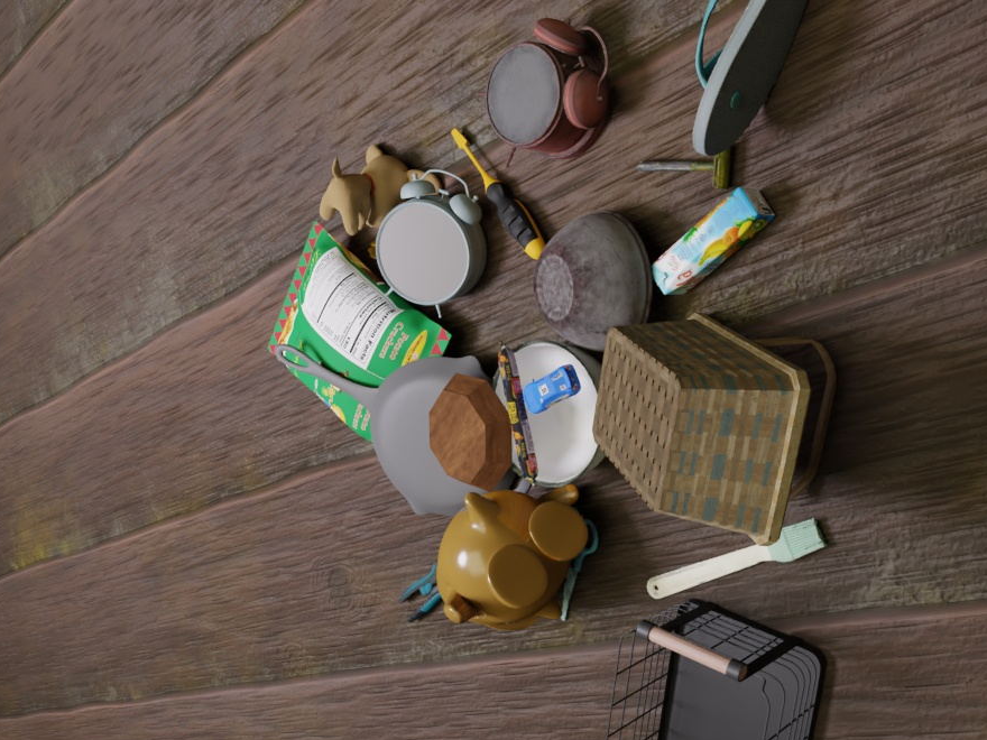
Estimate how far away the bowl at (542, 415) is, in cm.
108.6
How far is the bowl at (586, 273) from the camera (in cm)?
102.9
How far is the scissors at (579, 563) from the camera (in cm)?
114.5
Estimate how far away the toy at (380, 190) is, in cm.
121.3
